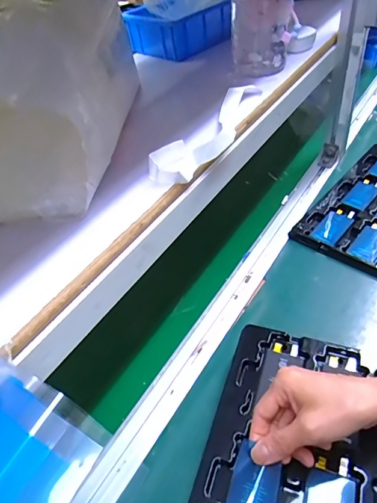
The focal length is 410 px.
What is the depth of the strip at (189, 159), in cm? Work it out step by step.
Edges: (152, 180), (261, 91)
Physical size: about 16.2 cm
Apparent size = sqrt((261 - 152)^2 + (180 - 91)^2) = 141 px
Distance from the camera = focal length * physical size / apparent size = 410 * 16.2 / 141 = 47.1 cm
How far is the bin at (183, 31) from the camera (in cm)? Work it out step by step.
Edges: (128, 35), (231, 27)
Physical size: about 17.9 cm
Apparent size = sqrt((231 - 128)^2 + (35 - 27)^2) = 103 px
Distance from the camera = focal length * physical size / apparent size = 410 * 17.9 / 103 = 71.3 cm
